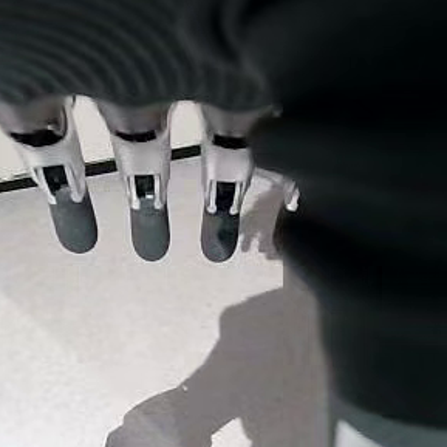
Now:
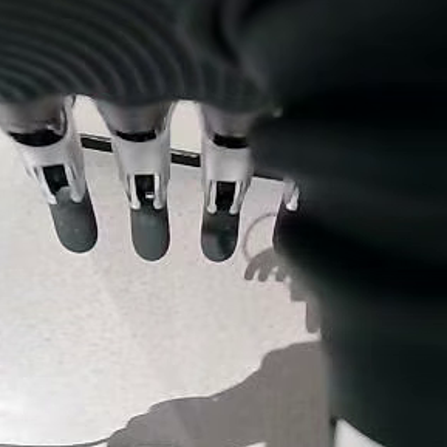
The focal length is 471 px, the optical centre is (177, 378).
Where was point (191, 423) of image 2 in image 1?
[166, 422]
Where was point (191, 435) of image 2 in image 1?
[170, 434]
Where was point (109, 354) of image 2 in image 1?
[62, 387]
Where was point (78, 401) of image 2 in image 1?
[48, 442]
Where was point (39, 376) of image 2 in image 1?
[2, 432]
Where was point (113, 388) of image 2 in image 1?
[78, 418]
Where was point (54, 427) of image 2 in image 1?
out of view
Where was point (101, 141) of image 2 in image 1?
out of view
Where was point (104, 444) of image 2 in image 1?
out of view
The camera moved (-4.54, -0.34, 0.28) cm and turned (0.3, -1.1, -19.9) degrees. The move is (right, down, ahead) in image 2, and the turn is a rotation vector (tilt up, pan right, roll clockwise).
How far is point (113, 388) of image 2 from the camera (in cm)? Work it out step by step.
In image 1: (78, 418)
Lens distortion: small
Without the rotation = (78, 418) rotated by (-0.3, 1.1, 19.9) degrees = (79, 386)
Shift in x = 79 − 113 = -34 px
Pixels from centre = 79 − 177 = -98 px
Depth = (focal length × move right − pixels from centre × move ahead) ÷ shift = (471 × (-4.54) − (-98) × 0.28) ÷ (-34) = (-2138.34 − (-27.44)) ÷ (-34) = -2110.9 ÷ (-34) = 62.1 cm
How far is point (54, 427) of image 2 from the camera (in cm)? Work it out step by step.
In image 1: out of view, so can't triangulate
Depth ≈ 60.9 cm
